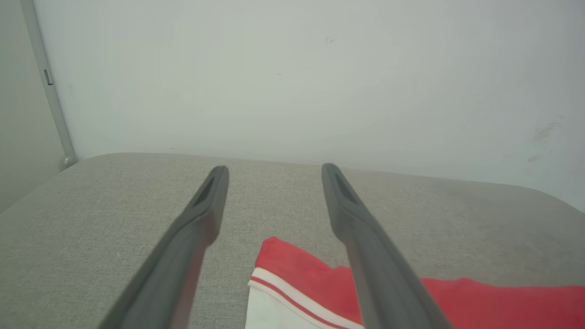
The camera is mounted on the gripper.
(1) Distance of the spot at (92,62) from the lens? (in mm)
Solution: 533 mm
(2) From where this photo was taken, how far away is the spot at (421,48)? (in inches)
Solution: 22.3 in
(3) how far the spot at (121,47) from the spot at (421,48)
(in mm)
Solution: 723 mm
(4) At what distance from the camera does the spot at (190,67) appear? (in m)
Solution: 0.556 m
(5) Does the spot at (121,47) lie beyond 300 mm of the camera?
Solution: yes
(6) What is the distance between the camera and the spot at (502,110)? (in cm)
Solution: 65.9 cm
